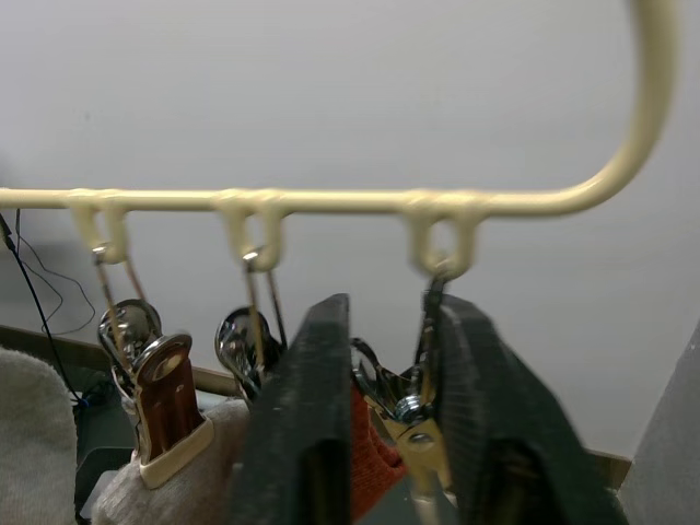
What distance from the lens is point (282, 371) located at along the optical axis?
0.233ft

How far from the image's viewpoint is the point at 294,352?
0.075 metres

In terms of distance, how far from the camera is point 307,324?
3.27 inches

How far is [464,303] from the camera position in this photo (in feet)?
0.291

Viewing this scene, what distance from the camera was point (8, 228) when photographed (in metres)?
0.814
